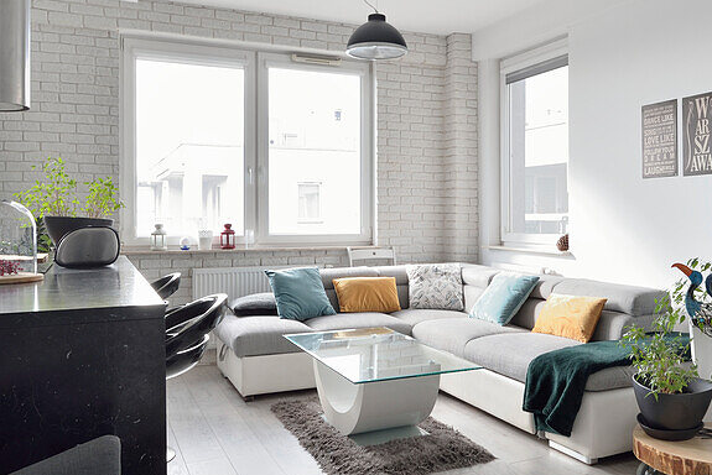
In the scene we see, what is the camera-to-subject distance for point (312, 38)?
6.23 meters

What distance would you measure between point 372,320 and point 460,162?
6.88 ft

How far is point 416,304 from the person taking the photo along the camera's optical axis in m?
5.79

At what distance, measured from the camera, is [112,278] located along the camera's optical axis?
7.80 feet

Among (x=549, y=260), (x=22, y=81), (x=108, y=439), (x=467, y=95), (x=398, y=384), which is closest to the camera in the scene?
(x=108, y=439)

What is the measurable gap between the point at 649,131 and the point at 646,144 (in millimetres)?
83

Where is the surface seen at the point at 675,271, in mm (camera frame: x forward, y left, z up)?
(4229, -2024, -217)

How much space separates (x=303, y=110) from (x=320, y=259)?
1355 millimetres

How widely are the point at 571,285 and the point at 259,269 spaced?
8.89ft

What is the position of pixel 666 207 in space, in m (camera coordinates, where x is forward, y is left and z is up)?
(4.30, -2.00, 0.19)

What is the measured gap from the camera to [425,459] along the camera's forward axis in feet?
11.2

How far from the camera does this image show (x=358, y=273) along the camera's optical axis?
587cm

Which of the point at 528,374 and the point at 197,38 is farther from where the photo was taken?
the point at 197,38

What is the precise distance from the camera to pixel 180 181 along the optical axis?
19.8 feet

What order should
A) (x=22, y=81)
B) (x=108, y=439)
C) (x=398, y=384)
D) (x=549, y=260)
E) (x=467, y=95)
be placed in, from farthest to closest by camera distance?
(x=467, y=95), (x=549, y=260), (x=398, y=384), (x=22, y=81), (x=108, y=439)

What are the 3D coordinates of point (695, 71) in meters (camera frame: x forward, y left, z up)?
(4.07, -2.09, 1.02)

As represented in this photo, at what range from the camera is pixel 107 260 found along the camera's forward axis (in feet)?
9.36

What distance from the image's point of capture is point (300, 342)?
3986 millimetres

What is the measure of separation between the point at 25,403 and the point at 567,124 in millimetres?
4745

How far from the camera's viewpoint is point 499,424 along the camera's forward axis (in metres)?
4.06

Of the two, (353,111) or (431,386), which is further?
(353,111)

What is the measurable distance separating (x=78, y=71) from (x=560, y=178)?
3.89 m

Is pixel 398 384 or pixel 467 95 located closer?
pixel 398 384
